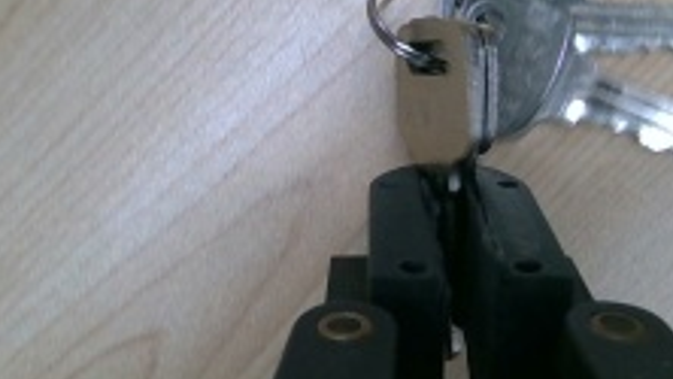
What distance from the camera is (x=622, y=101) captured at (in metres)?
0.11

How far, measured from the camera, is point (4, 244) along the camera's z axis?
0.13 metres

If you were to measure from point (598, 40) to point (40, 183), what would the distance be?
10.3 centimetres

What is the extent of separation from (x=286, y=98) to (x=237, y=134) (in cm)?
1.1

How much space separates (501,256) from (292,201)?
0.162ft

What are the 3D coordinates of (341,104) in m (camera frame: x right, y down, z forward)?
(0.001, -0.015, 0.117)

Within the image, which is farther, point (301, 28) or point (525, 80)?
point (301, 28)

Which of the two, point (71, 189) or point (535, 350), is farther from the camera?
point (71, 189)

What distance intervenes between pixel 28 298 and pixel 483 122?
0.298 ft

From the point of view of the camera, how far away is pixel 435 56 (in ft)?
0.28

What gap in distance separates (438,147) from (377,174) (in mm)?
25

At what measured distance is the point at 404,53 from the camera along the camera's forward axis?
3.51 inches

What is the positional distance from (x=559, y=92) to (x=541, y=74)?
0.01m

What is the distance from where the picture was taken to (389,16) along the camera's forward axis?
0.374 feet

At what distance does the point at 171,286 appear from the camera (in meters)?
0.12

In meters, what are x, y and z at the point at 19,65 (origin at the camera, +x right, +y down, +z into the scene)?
(-0.057, -0.022, 0.121)

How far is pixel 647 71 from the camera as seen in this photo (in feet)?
0.36

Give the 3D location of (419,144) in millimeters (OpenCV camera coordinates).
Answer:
(12, -6, 92)

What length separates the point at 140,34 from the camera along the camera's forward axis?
0.389ft

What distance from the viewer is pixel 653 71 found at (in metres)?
0.11
